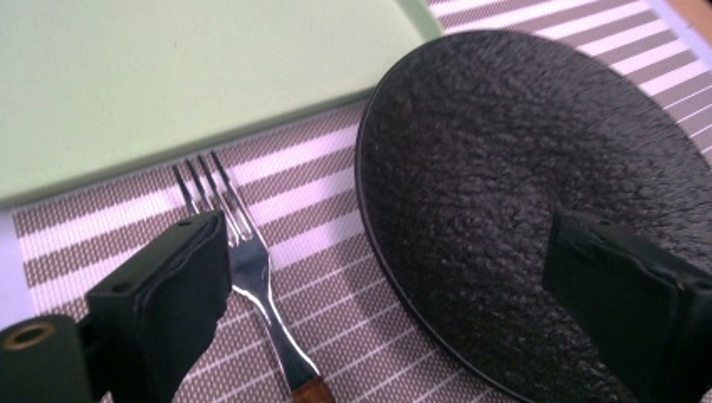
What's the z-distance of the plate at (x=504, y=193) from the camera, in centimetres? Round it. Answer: 19 cm.
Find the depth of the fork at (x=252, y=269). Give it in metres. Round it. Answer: 0.16 m.
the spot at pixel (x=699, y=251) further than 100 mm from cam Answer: Yes.
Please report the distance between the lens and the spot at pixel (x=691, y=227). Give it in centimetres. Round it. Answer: 19 cm.
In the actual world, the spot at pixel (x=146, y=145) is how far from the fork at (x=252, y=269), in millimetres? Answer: 78 mm.
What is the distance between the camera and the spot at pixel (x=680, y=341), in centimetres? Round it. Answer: 6 cm.
